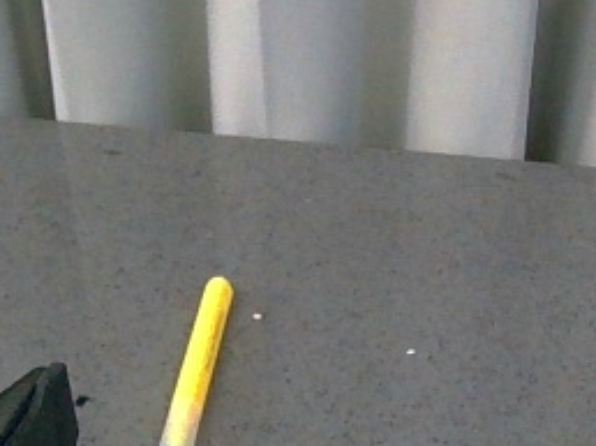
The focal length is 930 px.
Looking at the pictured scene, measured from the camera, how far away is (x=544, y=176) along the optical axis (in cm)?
65.0

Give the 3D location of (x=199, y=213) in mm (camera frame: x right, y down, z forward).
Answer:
(-63, -6, 602)

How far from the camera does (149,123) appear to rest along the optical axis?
0.73 m

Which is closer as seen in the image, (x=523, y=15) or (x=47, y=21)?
(x=523, y=15)

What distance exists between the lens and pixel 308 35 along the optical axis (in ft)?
2.13

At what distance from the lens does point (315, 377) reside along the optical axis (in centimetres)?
46.9

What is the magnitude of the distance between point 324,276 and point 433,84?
184 millimetres

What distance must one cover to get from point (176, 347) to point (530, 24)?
31.8cm

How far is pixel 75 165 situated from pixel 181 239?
125mm

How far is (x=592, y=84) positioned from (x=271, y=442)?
359 millimetres

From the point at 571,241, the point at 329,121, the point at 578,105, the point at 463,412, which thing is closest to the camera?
the point at 463,412

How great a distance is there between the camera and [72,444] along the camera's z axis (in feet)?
0.35

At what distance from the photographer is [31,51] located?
0.72 meters

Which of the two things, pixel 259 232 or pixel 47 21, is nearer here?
pixel 259 232

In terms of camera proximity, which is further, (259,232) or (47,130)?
(47,130)

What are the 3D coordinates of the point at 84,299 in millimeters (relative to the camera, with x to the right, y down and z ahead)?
(-119, 43, 525)

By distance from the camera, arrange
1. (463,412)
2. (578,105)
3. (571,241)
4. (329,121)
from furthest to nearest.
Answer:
(329,121) → (578,105) → (571,241) → (463,412)

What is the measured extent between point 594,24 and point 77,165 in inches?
14.61

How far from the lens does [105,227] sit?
588 millimetres

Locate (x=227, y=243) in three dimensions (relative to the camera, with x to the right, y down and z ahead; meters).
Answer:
(-0.043, 0.013, 0.574)

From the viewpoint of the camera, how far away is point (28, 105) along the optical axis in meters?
0.76

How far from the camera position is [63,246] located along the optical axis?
570mm

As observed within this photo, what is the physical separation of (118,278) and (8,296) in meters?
0.06
